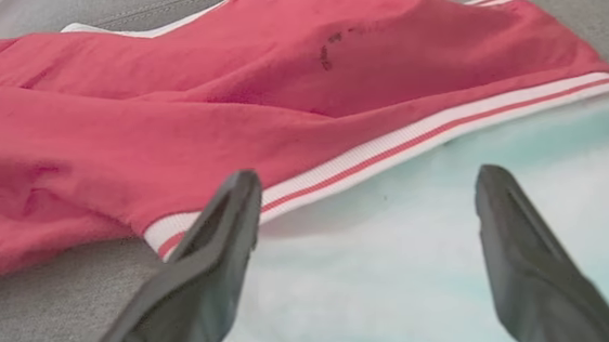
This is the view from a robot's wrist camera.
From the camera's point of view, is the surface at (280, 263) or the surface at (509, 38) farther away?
The surface at (509, 38) is further away.
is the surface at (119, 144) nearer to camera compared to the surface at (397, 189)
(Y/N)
N
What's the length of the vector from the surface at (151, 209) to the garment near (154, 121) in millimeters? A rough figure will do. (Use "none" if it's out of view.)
Roughly 39 millimeters.
